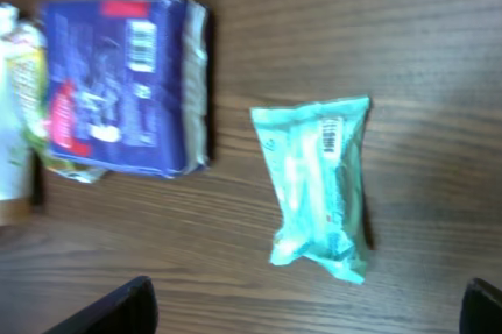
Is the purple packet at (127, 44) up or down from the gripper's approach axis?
up
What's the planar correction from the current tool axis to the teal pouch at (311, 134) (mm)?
right: 2 mm, down: 22 mm
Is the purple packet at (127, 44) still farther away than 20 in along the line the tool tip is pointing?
no
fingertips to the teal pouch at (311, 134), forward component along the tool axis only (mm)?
176 mm
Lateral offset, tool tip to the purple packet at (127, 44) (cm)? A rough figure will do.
left: 13 cm
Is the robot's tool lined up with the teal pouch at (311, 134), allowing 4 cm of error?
yes
